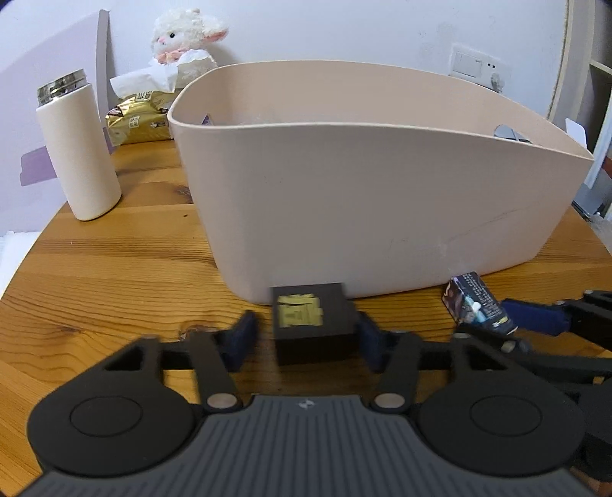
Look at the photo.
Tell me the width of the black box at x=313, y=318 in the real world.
39 mm
